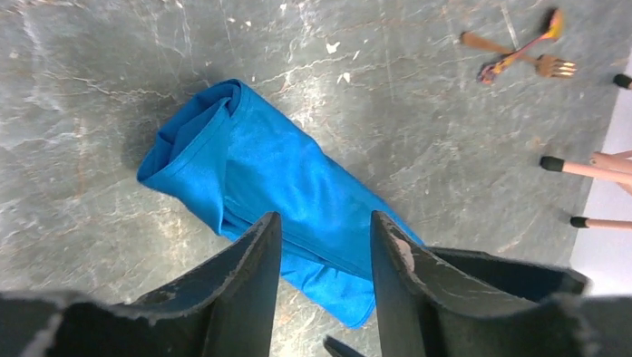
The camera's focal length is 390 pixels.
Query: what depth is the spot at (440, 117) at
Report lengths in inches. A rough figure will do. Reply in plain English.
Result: In camera coordinates, the spot at (440, 117) has a depth of 14 inches.
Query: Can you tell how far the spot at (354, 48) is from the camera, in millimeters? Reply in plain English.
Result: From where the picture was taken, the spot at (354, 48) is about 282 millimeters away.
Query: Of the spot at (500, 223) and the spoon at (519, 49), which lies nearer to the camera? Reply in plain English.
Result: Of the spot at (500, 223) and the spoon at (519, 49), the one in front from the camera's view is the spoon at (519, 49).
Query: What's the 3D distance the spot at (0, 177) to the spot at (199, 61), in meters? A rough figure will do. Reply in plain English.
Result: The distance of the spot at (0, 177) from the spot at (199, 61) is about 0.11 meters.
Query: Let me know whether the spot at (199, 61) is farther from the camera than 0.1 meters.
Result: yes
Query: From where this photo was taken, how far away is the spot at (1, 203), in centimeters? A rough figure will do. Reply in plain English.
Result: The spot at (1, 203) sits 19 centimeters from the camera.
